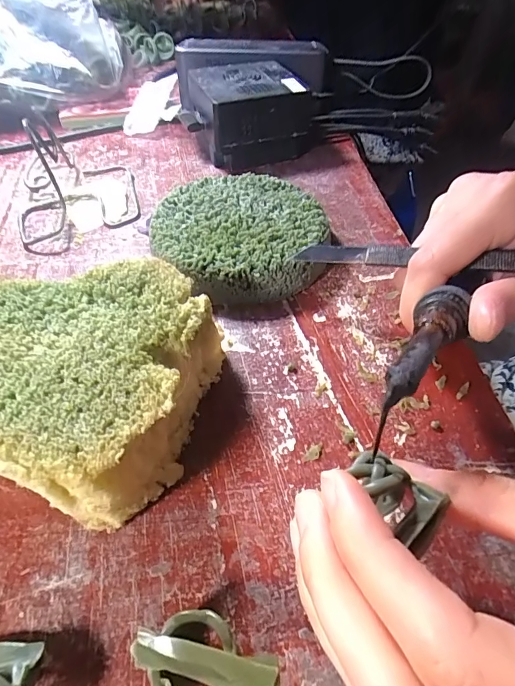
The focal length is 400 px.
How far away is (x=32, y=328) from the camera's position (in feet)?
0.487

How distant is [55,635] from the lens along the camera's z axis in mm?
123

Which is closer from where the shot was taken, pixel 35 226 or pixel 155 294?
pixel 155 294

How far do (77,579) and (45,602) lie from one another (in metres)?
0.011

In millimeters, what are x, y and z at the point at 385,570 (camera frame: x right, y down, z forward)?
(27, 47, 83)

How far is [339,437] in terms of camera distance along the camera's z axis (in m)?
0.167

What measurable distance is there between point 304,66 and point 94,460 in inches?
13.77

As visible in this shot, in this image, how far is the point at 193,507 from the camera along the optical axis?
148mm

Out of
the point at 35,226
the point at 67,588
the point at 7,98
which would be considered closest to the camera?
the point at 67,588

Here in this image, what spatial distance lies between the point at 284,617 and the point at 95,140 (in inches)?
14.37

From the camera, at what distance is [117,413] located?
0.126 meters

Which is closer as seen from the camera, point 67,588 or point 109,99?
point 67,588

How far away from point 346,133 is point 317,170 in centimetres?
7.3

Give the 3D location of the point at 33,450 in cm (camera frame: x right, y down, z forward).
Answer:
(-6.7, 3.2, 11.8)

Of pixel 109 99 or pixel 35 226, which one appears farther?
pixel 109 99

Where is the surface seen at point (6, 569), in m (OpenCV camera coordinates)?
(-0.085, 0.077, 0.135)

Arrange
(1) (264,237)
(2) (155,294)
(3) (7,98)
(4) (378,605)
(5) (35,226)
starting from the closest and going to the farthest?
(4) (378,605) → (2) (155,294) → (1) (264,237) → (5) (35,226) → (3) (7,98)

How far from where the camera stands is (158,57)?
0.459 m

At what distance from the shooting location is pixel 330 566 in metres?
0.093

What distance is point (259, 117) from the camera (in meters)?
0.286

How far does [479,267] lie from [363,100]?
0.314m

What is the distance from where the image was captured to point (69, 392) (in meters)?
0.131

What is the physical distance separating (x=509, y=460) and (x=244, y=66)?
0.330m
